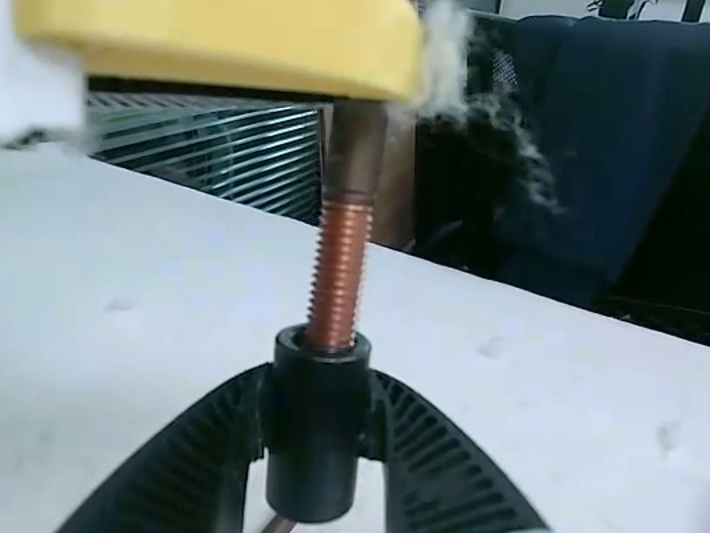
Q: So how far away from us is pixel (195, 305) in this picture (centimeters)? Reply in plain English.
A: The z-distance from the camera to pixel (195, 305) is 44.2 centimeters.
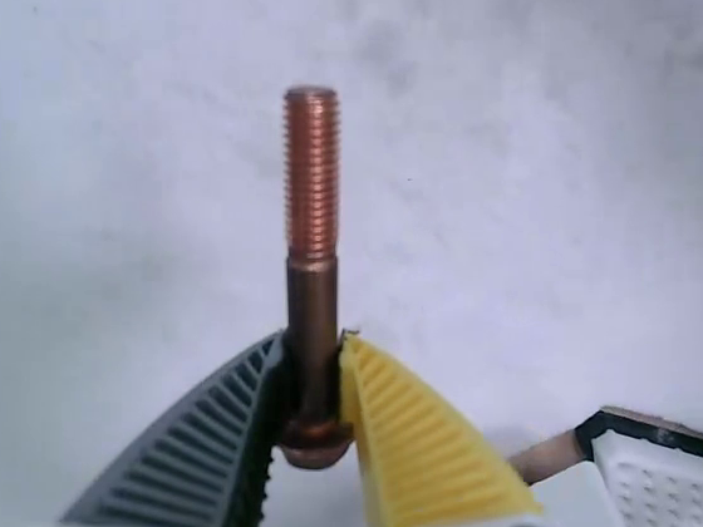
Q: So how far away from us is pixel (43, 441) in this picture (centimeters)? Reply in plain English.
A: The z-distance from the camera to pixel (43, 441) is 25.3 centimeters.
